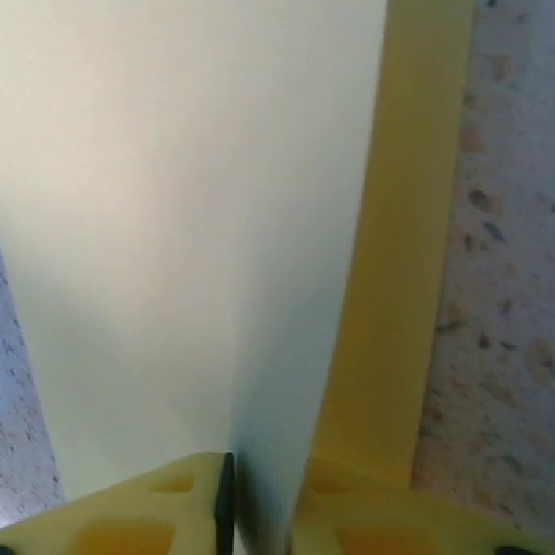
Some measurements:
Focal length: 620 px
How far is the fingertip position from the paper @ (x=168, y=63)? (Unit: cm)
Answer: 6.3 cm
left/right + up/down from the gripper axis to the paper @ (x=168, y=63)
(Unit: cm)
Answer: left by 1.2 cm, up by 5.8 cm
